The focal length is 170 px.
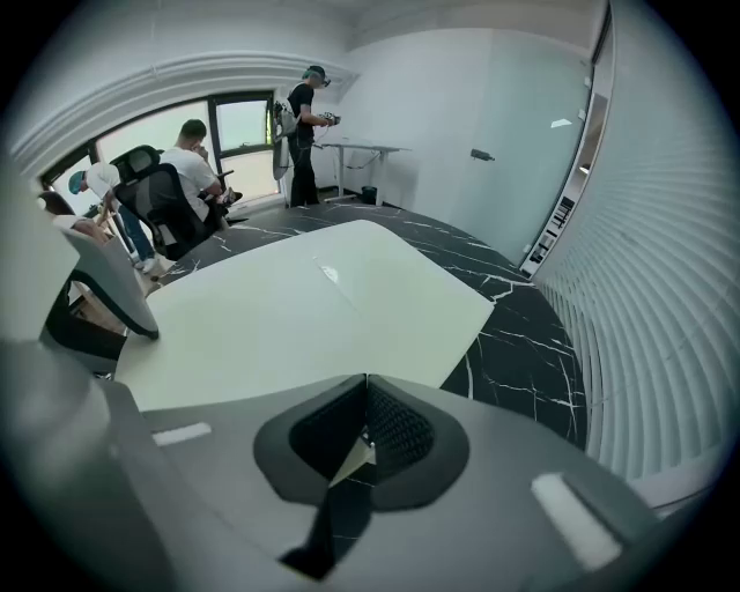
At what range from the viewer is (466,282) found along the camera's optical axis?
10.50 inches

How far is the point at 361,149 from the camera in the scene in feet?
6.95

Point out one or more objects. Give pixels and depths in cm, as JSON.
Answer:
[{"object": "folder", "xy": [313, 306], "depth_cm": 21.6}]

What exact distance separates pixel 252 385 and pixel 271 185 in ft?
10.58

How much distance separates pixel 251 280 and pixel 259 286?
2.2 cm

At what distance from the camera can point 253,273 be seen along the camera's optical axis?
251 millimetres

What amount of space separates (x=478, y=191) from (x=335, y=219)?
1653mm

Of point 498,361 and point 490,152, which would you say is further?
point 490,152

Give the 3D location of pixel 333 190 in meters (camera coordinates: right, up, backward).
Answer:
(-0.613, 1.831, -2.872)

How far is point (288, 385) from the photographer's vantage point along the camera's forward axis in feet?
0.49

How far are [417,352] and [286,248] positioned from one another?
0.28 metres

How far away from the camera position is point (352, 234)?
347 mm

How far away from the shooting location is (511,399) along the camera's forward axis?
0.13m

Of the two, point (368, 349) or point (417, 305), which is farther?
point (417, 305)

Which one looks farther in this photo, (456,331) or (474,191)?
(474,191)

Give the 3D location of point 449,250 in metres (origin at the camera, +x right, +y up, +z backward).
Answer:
(0.167, 0.085, -0.334)

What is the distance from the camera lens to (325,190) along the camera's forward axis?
2.84 meters

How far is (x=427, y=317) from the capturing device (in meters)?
0.21
